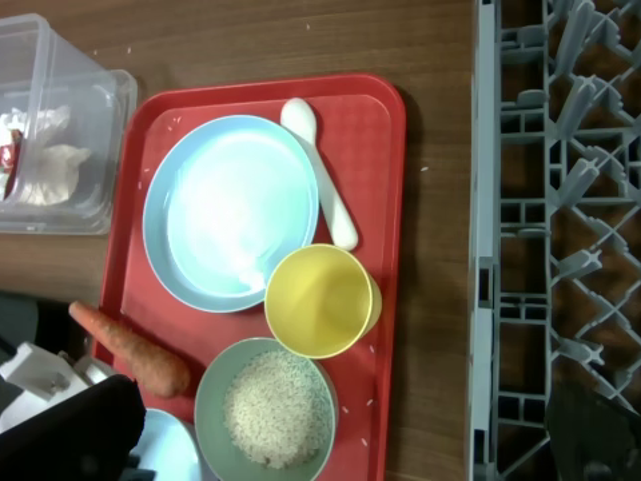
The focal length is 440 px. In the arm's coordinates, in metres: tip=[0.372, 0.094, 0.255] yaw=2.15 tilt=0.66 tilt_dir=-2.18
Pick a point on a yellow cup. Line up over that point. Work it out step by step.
Yellow cup: at (323, 294)
Where the gripper would land: (433, 340)
Error right in the picture ≈ -0.089 m
Error up in the picture ≈ 0.037 m
Picture right, in the arm's axes = (cos(yaw), sin(yaw)) = (cos(2.15), sin(2.15)) = (-0.547, 0.837)
Picture up, in the arm's axes = (-sin(yaw), cos(yaw)) = (-0.837, -0.547)
Move = error right * picture right + error up * picture up = -0.089 * (-0.547, 0.837) + 0.037 * (-0.837, -0.547) = (0.018, -0.095) m
Target = tip + move = (0.372, 0.094) + (0.018, -0.095) = (0.390, -0.001) m
Distance to move = sqrt(0.018^2 + (-0.095)^2) = 0.097 m
Lined up before moving (within 0.02 m)? 0.097 >= 0.02, so no
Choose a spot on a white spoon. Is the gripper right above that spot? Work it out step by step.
White spoon: at (297, 114)
Where the gripper would land: (433, 340)
Error right in the picture ≈ -0.117 m
Error up in the picture ≈ 0.202 m
Picture right, in the arm's axes = (cos(yaw), sin(yaw)) = (cos(2.15), sin(2.15)) = (-0.547, 0.837)
Picture up, in the arm's axes = (-sin(yaw), cos(yaw)) = (-0.837, -0.547)
Move = error right * picture right + error up * picture up = -0.117 * (-0.547, 0.837) + 0.202 * (-0.837, -0.547) = (-0.105, -0.208) m
Target = tip + move = (0.372, 0.094) + (-0.105, -0.208) = (0.267, -0.114) m
Distance to move = sqrt((-0.105)^2 + (-0.208)^2) = 0.233 m
Lined up (within 0.02 m)? 0.233 >= 0.02, so no
